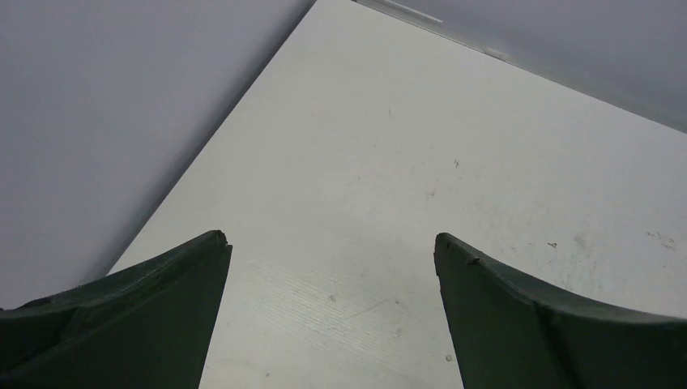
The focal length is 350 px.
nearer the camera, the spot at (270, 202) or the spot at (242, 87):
The spot at (270, 202).
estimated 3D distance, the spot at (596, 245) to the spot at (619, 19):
13 inches.
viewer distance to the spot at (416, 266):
16 inches.
